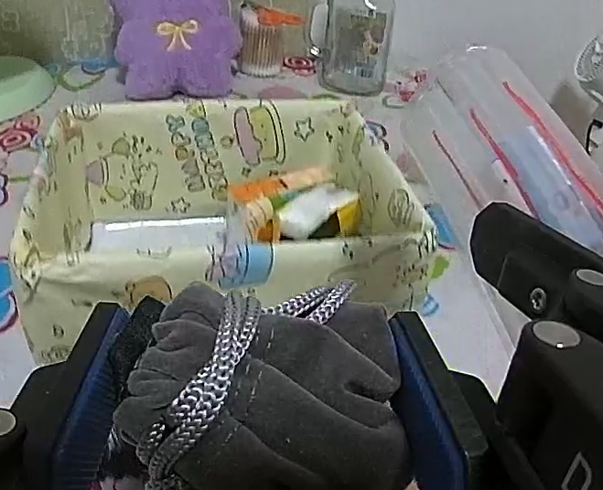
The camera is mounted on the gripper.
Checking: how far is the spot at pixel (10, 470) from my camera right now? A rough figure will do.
7 cm.
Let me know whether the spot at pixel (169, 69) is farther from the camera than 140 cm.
No.
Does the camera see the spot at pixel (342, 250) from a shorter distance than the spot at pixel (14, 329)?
Yes.
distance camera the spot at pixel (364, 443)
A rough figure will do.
9 cm.
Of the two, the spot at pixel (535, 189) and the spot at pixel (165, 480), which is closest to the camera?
The spot at pixel (165, 480).
